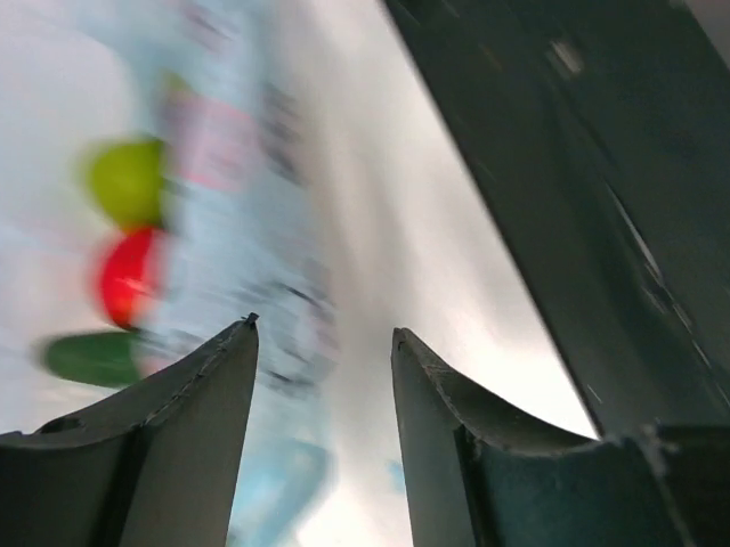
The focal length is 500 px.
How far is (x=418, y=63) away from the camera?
320 mm

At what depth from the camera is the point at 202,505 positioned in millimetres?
94

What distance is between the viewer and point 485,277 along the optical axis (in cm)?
30.3

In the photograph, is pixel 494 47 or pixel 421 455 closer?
pixel 421 455

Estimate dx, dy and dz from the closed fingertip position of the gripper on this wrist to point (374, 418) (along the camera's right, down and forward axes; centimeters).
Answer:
(1.9, 7.9, 18.3)

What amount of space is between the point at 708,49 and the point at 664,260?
10.8 centimetres

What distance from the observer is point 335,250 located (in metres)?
0.343

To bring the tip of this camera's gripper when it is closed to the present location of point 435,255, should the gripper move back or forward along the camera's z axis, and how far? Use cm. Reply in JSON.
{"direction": "forward", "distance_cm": 16.6}

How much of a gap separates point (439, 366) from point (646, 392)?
0.214 m

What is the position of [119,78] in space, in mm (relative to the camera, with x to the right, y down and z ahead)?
(-220, -175, 428)

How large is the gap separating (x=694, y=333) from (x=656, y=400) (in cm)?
4.0

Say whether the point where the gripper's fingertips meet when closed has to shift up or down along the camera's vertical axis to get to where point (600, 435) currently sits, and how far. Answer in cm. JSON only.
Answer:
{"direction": "down", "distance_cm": 7.1}

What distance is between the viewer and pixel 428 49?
0.317 meters

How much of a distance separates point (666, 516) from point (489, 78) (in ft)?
1.007

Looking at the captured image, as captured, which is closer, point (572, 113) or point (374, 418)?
point (572, 113)

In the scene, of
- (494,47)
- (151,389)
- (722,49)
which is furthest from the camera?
(494,47)

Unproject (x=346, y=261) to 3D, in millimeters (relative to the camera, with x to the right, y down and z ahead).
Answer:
(-13, -8, 340)

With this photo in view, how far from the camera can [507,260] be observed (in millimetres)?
298

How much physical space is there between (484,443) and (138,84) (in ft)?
1.488

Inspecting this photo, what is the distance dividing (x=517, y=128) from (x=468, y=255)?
0.262 feet

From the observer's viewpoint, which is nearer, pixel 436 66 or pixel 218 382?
pixel 218 382

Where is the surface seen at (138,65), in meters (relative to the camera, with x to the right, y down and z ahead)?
(-0.197, -0.181, 0.419)

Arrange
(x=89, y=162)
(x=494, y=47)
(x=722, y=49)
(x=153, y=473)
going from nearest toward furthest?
(x=153, y=473), (x=722, y=49), (x=494, y=47), (x=89, y=162)

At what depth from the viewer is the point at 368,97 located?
0.333 m

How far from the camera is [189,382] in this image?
0.094 metres

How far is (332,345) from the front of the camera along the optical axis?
344mm

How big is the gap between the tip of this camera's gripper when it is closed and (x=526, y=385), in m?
0.187
